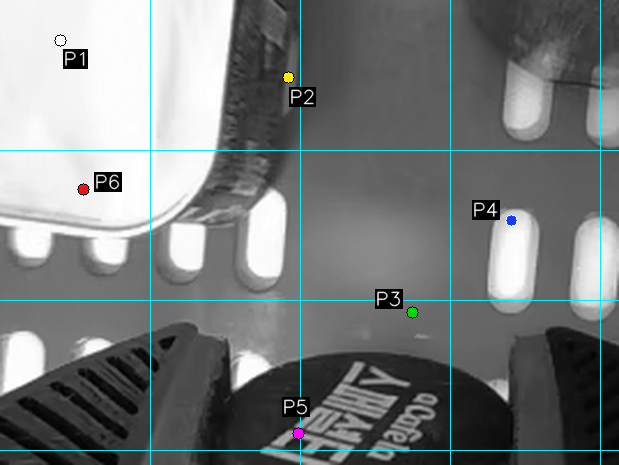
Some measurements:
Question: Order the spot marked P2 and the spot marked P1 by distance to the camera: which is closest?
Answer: spot marked P1

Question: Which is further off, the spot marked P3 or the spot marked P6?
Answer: spot marked P3

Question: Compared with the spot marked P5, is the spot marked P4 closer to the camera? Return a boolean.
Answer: false

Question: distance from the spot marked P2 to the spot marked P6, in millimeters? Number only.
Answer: 60

